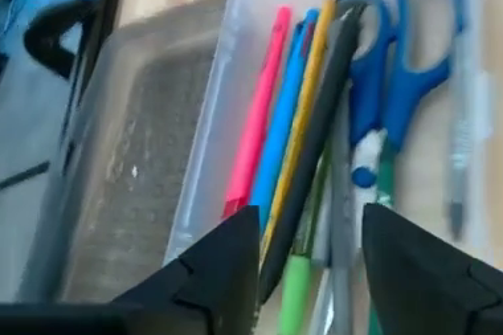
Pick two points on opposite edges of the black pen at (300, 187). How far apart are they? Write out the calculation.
Physical size ≈ 15.6 cm
Opposite edges: (263, 303), (359, 4)
Apparent size = √((359 - 263)² + (303 - 4)²) = 314 px
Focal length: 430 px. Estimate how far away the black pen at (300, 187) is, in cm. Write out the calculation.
Distance = focal length × physical size / apparent size = 430 × 15.6 / 314 = 21.4 cm
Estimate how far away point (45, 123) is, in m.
2.190
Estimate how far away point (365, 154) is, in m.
0.193
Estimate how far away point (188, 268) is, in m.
0.070
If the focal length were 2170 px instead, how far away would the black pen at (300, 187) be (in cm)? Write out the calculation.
Distance = focal length × physical size / apparent size = 2170 × 15.6 / 314 = 107.8 cm
